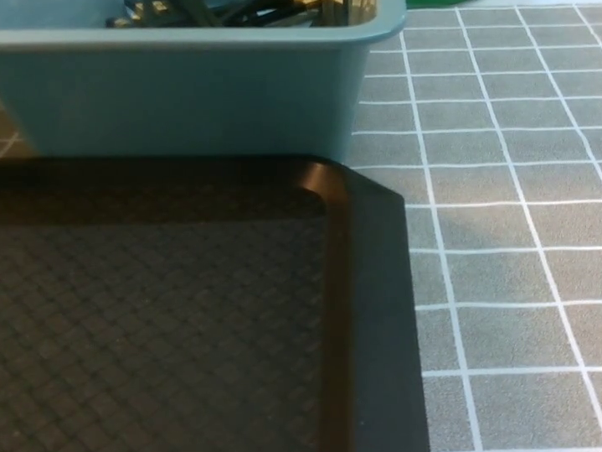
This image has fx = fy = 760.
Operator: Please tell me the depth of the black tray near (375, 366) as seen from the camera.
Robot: Depth: 27.9 centimeters.
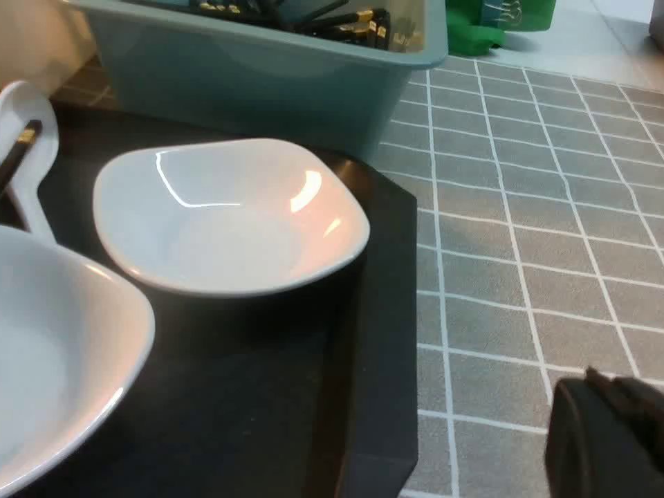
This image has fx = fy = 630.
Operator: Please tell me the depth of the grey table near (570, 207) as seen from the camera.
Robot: Depth: 44.7 centimeters.
